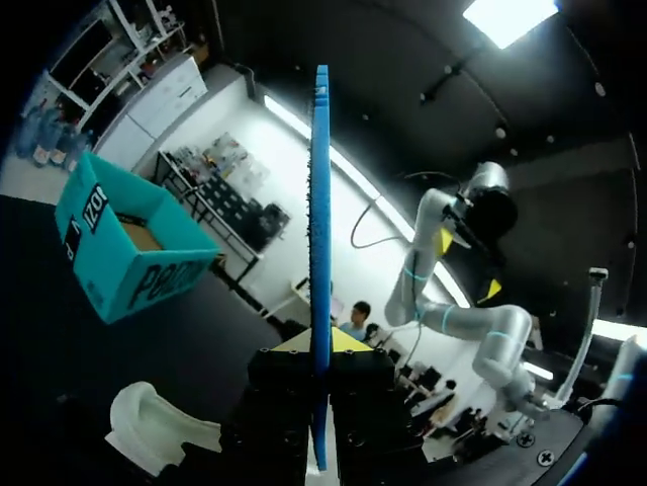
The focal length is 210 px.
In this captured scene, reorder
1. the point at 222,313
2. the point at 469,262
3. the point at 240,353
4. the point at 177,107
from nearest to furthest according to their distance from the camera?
the point at 240,353 < the point at 222,313 < the point at 177,107 < the point at 469,262

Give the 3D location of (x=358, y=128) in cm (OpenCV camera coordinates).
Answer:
(54.3, -191.1, 297.9)

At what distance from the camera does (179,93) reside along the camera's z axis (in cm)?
183.6

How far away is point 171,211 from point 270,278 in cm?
263.3

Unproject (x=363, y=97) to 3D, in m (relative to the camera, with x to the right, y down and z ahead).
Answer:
(0.561, -2.152, 2.462)

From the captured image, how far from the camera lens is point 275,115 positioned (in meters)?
3.160

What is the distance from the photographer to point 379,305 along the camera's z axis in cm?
340.7

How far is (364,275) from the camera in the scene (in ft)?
11.027

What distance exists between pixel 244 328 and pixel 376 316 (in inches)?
122.33

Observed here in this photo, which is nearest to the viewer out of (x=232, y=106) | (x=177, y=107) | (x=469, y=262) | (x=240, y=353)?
(x=240, y=353)

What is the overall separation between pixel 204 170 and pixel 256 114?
1347 mm

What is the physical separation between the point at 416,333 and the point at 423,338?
242 millimetres

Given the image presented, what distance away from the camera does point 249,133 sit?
10.081 feet

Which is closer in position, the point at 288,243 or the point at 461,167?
the point at 461,167

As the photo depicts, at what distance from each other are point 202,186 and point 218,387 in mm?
2896

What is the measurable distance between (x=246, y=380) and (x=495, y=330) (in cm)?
60.3

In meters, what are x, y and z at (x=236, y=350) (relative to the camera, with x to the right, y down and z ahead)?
(-0.237, 0.274, 0.493)

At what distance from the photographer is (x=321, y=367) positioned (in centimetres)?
7.6

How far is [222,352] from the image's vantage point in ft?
1.424

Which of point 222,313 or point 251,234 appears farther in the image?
point 251,234

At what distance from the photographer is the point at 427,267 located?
1.829ft

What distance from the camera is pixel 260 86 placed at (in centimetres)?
269.0

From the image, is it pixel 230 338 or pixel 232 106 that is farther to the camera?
pixel 232 106
